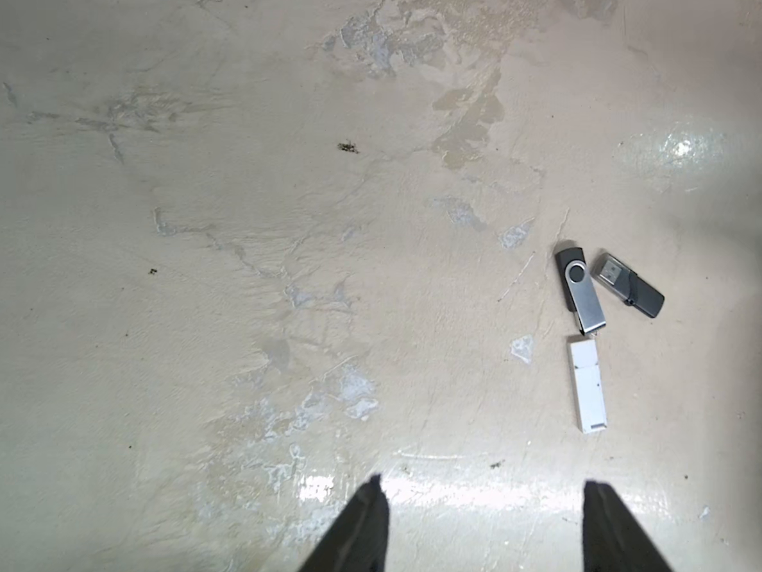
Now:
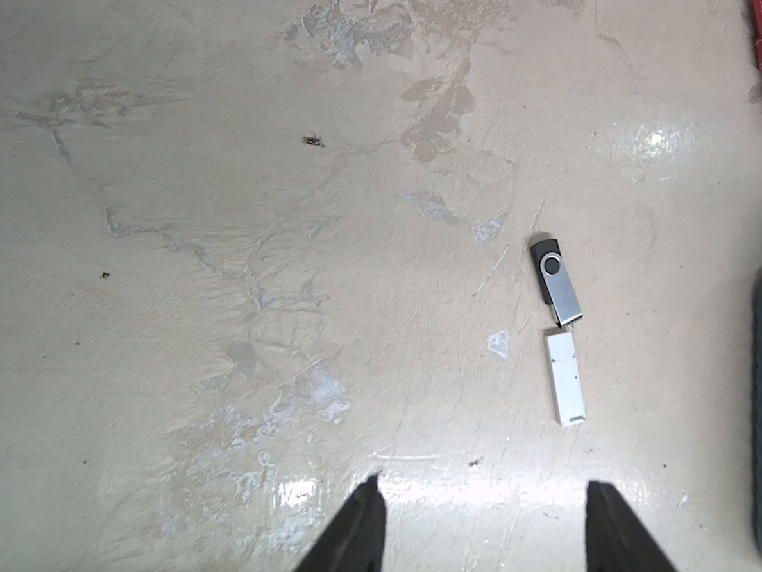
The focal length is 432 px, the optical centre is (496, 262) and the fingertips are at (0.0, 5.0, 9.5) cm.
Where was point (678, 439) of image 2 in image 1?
[700, 451]
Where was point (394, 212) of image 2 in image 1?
[423, 218]
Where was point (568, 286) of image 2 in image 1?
[592, 294]
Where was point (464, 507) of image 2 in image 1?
[485, 508]
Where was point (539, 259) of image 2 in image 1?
[564, 267]
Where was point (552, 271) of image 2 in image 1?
[576, 278]
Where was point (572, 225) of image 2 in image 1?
[597, 233]
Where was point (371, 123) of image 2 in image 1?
[403, 131]
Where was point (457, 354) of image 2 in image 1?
[481, 357]
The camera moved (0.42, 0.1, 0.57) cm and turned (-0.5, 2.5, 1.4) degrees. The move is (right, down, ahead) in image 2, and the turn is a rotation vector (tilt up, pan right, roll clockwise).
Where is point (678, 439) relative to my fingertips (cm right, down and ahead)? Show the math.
Same point in image 1: (700, 451)
Lens distortion: small
Corrected for the turn = (700, 451) rotated by (0.5, -2.5, -1.4) degrees = (681, 438)
Shift in x = 681 - 678 = 3 px, too small to triangulate
Depth ≈ 30.2 cm
Right of the camera ≈ 12.8 cm
Down from the camera ≈ 11.6 cm
From the fingertips = (right, down, depth) - fingertips = (12.8, 11.6, 30.2) - (0.0, 5.0, 9.5) = (12.8, 6.6, 20.7) cm
Between the fingers? no
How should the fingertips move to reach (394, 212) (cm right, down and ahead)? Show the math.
Same point in image 1: (423, 218)
Lens distortion: small
Corrected for the turn = (423, 218) rotated by (0.5, -2.5, -1.4) degrees = (402, 216)
Shift in x = 402 - 394 = 8 px, too small to triangulate
Depth ≈ 27.5 cm
Right of the camera ≈ -6.5 cm
Down from the camera ≈ -3.0 cm
From the fingertips = (right, down, depth) - fingertips = (-6.5, -3.0, 27.5) - (0.0, 5.0, 9.5) = (-6.5, -8.0, 18.0) cm
Between the fingers? no
